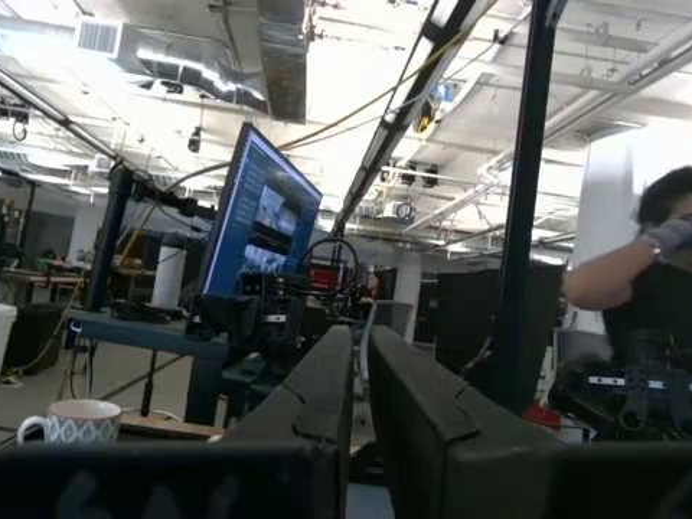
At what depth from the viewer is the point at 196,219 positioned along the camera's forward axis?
142.2cm

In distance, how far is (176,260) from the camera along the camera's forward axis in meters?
1.399

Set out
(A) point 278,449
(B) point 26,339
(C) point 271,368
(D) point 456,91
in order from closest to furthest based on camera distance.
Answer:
(A) point 278,449
(C) point 271,368
(D) point 456,91
(B) point 26,339

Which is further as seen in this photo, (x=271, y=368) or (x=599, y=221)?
(x=599, y=221)

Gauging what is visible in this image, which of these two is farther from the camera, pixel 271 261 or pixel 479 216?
pixel 479 216

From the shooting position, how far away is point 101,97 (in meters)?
3.862

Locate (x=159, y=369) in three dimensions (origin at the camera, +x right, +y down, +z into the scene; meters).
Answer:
(-1.404, 0.827, 3.410)

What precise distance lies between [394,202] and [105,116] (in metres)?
2.793

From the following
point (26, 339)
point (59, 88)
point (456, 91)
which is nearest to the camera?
point (456, 91)

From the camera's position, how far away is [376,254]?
476.1cm

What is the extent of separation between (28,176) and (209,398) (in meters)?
4.290

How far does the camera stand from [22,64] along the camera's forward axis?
3333mm

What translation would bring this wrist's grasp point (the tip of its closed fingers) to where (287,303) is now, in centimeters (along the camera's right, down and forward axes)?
(-8.1, 3.8, 50.1)

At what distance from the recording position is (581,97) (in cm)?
299.1

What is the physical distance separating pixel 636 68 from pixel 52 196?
186.81 inches

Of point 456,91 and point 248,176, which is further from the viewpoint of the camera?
point 456,91

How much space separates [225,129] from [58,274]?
200.7cm

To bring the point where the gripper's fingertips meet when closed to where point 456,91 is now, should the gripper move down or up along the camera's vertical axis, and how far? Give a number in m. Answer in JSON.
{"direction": "up", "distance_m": 0.948}

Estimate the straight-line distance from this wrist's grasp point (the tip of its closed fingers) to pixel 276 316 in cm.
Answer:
51.0

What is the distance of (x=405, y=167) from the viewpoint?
4.387 meters

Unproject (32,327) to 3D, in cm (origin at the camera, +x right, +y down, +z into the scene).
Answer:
(-238.4, 52.0, 338.0)

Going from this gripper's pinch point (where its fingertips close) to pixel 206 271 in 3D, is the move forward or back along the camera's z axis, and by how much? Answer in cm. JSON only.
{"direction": "forward", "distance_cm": 86.9}

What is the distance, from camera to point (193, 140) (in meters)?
4.279

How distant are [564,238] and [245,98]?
3171 millimetres

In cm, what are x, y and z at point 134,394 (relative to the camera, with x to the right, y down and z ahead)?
(-143.0, 91.1, 305.5)

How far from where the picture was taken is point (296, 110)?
3.420 metres

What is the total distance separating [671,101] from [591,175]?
638 mm
